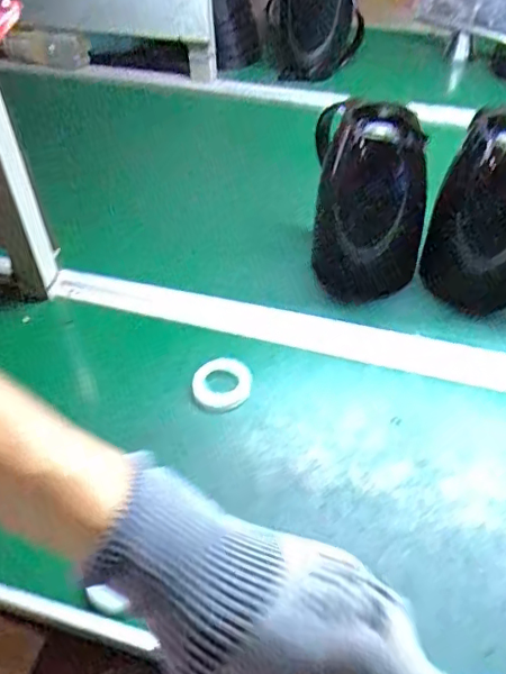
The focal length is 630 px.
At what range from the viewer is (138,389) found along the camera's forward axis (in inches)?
26.50

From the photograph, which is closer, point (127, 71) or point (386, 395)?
point (386, 395)

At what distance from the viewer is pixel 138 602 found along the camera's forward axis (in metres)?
0.232

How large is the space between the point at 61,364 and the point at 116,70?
2.590 ft

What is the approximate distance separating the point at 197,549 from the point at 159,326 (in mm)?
490

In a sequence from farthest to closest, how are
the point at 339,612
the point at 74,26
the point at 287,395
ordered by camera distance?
1. the point at 74,26
2. the point at 287,395
3. the point at 339,612

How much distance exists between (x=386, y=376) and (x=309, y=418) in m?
0.107

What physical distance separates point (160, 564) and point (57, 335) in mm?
540

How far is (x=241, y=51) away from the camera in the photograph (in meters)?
1.164

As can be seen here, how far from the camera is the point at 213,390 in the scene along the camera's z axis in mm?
655

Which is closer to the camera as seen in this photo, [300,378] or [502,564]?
[502,564]

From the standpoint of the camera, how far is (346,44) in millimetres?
1166

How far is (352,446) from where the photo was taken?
60.7 centimetres

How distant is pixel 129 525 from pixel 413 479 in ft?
1.332

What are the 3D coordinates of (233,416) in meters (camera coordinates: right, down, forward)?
(-0.020, 0.081, 0.641)

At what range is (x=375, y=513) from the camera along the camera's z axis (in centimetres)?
56.6

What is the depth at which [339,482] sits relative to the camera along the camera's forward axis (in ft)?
1.923

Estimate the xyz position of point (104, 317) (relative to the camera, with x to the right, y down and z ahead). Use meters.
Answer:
(-0.173, -0.023, 0.727)

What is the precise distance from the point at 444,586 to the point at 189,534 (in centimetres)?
35.6

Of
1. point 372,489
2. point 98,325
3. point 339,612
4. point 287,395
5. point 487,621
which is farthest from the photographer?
point 98,325

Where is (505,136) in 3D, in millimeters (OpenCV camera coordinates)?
(264, -210, 651)

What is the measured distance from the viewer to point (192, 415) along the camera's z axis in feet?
2.144
